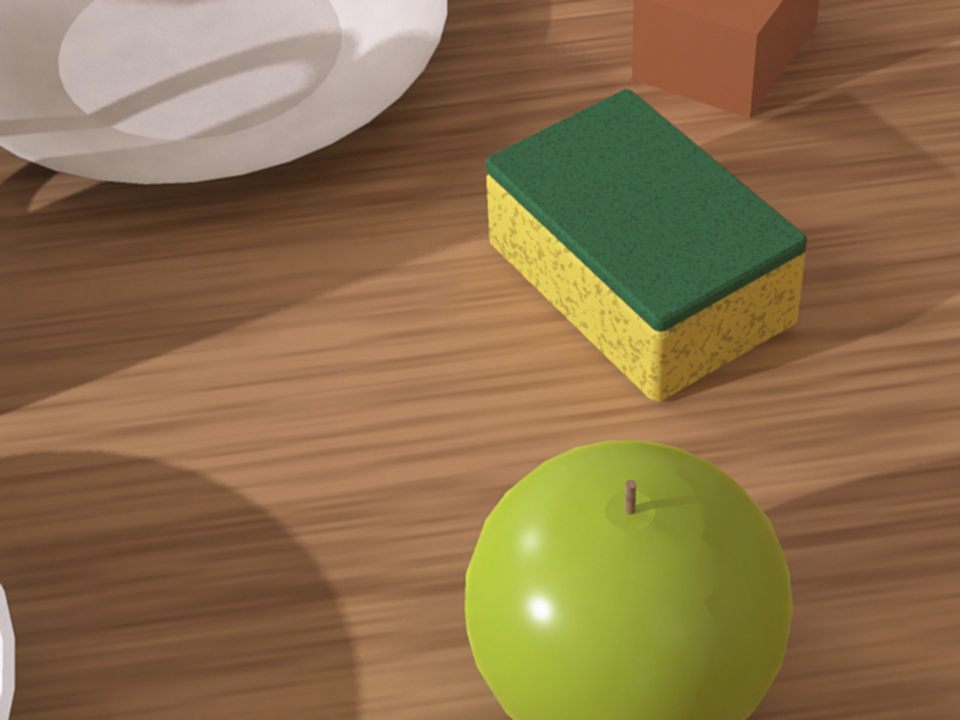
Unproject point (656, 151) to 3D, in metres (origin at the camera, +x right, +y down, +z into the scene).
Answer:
(0.055, -0.065, 0.594)

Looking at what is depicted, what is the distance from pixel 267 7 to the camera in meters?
0.705

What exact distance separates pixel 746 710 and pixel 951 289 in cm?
19.4

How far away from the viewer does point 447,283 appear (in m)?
0.612

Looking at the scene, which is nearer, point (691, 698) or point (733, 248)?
point (691, 698)

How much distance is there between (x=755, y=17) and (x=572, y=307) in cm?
12.7

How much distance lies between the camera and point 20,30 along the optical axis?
69.2 cm

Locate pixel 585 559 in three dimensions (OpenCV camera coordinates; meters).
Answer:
(0.025, 0.047, 0.447)

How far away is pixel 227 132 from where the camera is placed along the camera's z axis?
659 mm

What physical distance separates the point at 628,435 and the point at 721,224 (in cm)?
6.9

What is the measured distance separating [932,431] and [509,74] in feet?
0.688

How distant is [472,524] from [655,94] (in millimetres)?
197

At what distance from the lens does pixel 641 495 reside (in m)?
0.456

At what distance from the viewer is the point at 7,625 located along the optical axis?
0.476m

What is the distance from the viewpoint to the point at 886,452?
558 mm

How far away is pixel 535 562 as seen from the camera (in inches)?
17.79

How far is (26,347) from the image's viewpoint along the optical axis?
600mm

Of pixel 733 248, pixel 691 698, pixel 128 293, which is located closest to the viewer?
pixel 691 698

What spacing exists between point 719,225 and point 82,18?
10.66 inches

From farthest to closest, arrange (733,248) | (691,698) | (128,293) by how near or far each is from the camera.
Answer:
(128,293) → (733,248) → (691,698)

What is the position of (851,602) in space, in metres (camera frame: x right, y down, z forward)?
(0.102, 0.067, 0.524)

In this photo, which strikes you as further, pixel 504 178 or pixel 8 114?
pixel 8 114

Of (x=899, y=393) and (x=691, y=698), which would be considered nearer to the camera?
(x=691, y=698)
